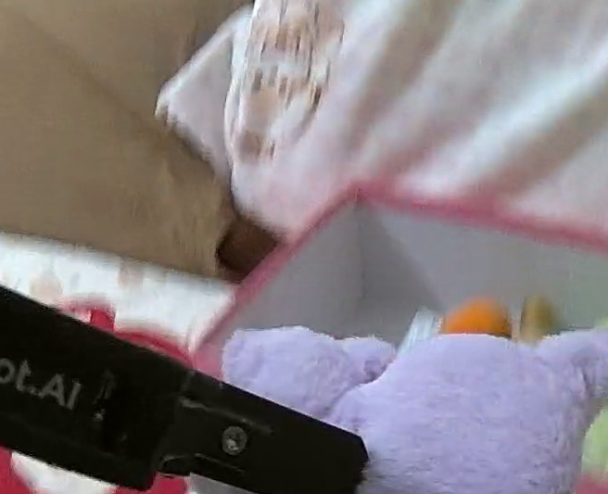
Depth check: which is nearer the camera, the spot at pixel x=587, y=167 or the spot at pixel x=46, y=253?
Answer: The spot at pixel x=587, y=167, by the look of it.
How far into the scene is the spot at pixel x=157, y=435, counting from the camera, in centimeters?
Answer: The spot at pixel x=157, y=435 sits about 8.6 centimetres away.
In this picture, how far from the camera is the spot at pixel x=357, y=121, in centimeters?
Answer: That's 52.5 centimetres.
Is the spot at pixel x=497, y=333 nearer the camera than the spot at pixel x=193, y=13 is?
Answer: yes
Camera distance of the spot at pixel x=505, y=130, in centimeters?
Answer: About 48.0 centimetres from the camera.
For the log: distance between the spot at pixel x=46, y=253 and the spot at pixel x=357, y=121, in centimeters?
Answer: The distance is about 37.3 centimetres.
